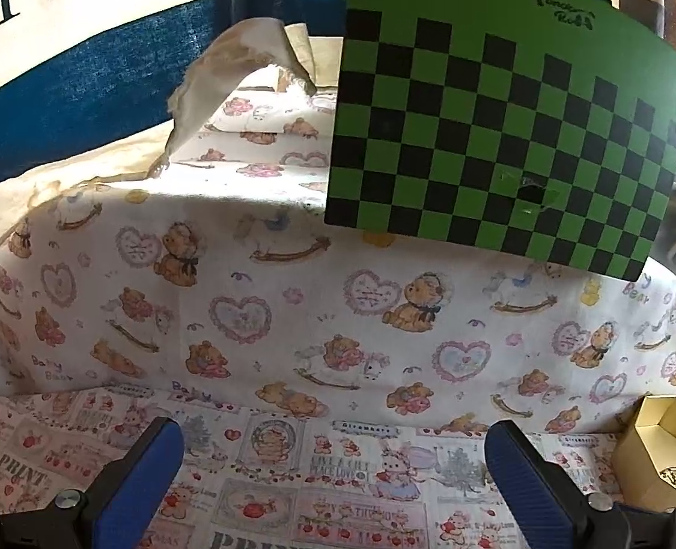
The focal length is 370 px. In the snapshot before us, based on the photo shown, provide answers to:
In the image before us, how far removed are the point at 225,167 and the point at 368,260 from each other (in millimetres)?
127

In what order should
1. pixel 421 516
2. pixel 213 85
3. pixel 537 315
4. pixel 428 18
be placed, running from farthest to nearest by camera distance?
pixel 537 315 > pixel 421 516 > pixel 213 85 > pixel 428 18

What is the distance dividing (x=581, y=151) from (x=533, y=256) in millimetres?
56

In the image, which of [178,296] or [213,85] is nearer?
[213,85]

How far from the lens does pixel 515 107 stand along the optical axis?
4.99 inches

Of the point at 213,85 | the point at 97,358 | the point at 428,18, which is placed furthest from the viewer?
the point at 97,358

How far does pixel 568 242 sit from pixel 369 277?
103 millimetres

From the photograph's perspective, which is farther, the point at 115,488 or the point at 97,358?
the point at 97,358

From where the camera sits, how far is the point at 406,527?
16.5 centimetres

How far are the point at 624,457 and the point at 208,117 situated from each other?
0.364 metres

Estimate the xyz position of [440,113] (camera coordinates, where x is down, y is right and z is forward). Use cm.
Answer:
(-6.4, 4.0, 13.2)

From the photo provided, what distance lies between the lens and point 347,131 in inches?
5.46

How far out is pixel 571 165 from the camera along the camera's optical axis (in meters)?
0.135

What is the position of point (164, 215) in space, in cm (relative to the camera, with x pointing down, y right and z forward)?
(-3.3, -9.3, 18.2)

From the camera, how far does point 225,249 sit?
0.614 feet

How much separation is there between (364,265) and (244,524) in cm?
15.0

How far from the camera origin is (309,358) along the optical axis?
214mm

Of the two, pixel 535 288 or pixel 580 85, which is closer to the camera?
pixel 580 85

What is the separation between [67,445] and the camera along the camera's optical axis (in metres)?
0.179

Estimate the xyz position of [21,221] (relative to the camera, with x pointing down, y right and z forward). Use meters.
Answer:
(-0.043, -0.209, 0.177)

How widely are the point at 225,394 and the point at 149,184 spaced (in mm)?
145

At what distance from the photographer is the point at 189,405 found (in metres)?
0.230

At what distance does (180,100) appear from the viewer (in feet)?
0.458
